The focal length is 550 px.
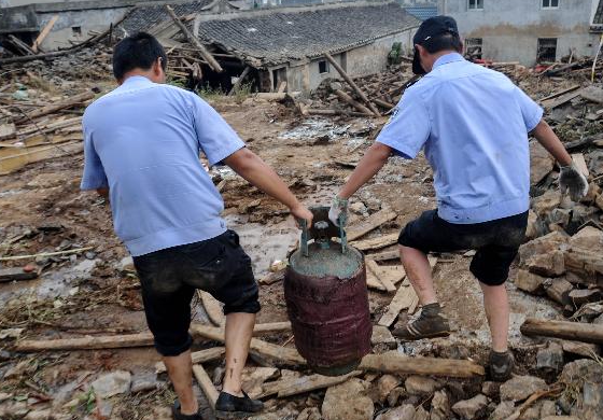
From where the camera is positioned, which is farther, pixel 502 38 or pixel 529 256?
pixel 502 38

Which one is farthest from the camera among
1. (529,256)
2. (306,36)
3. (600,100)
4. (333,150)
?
(306,36)

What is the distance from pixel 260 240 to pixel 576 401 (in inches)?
169

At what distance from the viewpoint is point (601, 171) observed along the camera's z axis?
6.37 meters

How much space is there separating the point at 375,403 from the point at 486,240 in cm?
120

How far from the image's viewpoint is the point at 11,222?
304 inches

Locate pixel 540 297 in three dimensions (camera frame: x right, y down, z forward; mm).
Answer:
(1937, 710, 4354)

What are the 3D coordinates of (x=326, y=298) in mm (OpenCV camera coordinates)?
(149, 506, 3133)

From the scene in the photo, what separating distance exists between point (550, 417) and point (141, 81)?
277cm

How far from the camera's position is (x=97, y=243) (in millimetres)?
6684

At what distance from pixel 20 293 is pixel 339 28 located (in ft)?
79.3

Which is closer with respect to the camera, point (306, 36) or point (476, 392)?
point (476, 392)

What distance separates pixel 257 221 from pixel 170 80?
39.0 feet

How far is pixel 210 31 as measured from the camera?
69.4 feet

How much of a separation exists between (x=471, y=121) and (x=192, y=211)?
5.08 ft

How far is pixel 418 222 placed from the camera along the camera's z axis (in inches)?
134

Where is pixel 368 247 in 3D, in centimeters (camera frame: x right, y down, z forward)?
(73, 40, 589)

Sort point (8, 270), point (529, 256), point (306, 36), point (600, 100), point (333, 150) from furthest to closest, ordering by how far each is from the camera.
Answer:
point (306, 36) > point (333, 150) > point (600, 100) > point (8, 270) > point (529, 256)

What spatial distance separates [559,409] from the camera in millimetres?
2949

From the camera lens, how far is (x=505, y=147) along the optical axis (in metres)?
2.95

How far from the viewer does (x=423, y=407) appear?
3231 mm

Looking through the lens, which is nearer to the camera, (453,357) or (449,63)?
(449,63)

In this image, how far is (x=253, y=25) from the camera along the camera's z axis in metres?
23.4
